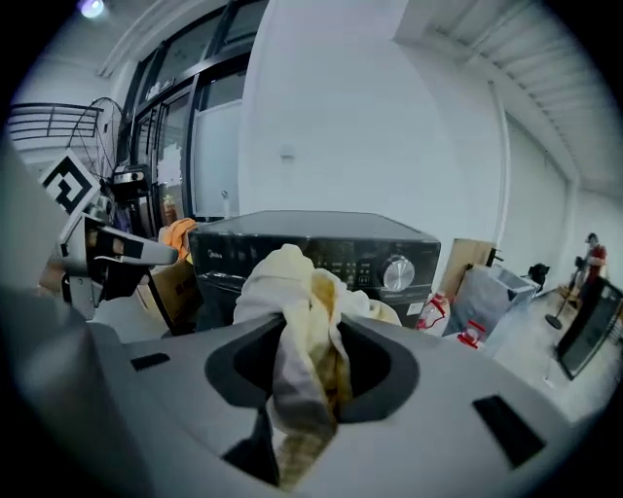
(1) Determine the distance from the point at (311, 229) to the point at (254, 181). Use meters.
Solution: Around 0.910 m.
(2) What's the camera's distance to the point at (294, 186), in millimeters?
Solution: Around 951 mm.
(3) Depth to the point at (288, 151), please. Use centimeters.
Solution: Around 88.4 cm.
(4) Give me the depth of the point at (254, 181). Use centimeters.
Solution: Around 96.7 cm.
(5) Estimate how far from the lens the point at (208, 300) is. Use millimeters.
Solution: Around 350 mm.
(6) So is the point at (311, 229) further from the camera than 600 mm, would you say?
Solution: No.
